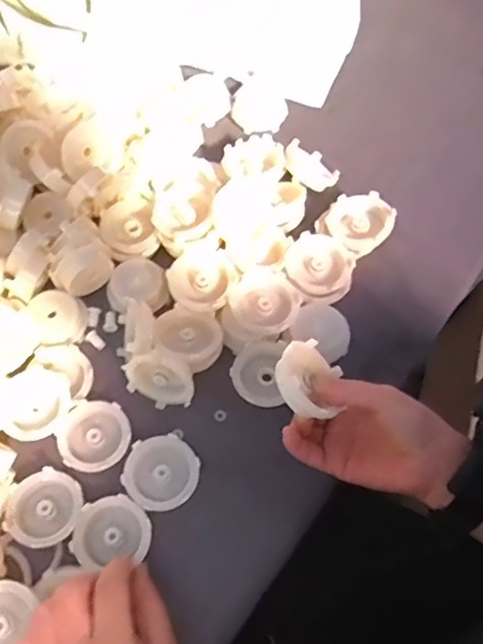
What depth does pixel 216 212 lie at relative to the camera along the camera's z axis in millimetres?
474

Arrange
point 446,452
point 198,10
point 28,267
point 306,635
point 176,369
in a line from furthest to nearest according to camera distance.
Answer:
point 198,10 → point 306,635 → point 28,267 → point 176,369 → point 446,452

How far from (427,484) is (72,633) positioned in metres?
0.230

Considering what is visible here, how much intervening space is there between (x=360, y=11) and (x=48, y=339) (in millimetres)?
480

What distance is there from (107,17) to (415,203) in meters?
0.367

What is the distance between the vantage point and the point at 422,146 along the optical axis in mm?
564

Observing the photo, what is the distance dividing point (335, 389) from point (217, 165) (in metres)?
0.266

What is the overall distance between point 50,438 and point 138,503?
8.6 cm

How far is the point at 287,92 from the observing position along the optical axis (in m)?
0.607

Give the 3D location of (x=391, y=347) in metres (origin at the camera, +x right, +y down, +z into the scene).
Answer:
(0.124, 0.021, 0.482)

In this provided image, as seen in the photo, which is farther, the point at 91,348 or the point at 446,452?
the point at 91,348

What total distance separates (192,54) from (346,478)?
1.506 feet

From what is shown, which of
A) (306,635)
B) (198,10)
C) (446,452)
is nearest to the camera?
(446,452)

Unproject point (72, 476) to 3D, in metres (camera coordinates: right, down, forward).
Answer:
(-0.126, 0.114, 0.420)

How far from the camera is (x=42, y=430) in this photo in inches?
16.90

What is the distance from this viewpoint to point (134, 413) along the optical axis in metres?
0.459

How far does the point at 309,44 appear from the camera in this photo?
62.3 cm

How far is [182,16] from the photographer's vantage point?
2.033 feet

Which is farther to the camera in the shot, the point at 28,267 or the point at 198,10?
the point at 198,10

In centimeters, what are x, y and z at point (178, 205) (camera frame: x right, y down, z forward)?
(-5.5, -10.1, 50.8)

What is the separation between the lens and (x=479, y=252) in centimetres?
53.0

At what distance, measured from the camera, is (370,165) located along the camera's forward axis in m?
0.560

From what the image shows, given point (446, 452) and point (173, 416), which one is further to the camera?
point (173, 416)
